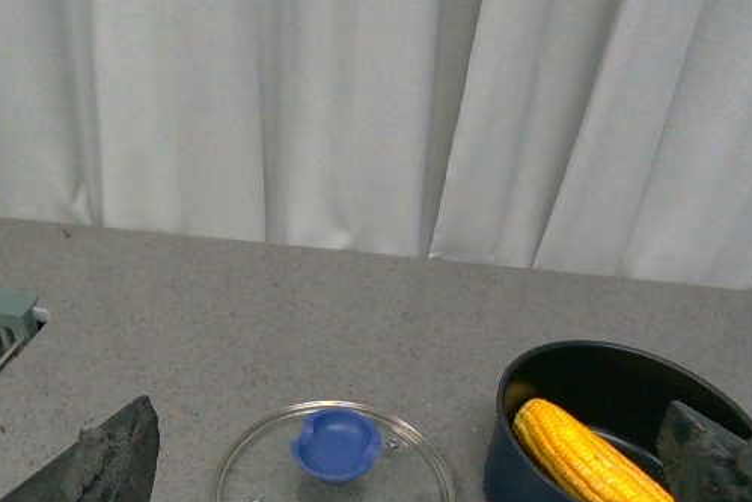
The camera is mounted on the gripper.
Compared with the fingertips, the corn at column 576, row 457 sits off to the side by 0.137 m right.
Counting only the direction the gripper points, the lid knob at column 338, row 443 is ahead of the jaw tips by 0.228 m.
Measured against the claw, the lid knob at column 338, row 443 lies left.
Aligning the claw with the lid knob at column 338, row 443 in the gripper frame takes 0.017 m left and 0.216 m down.
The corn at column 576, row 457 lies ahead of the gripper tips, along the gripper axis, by 0.208 m.
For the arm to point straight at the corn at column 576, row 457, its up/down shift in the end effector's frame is 0.210 m down.
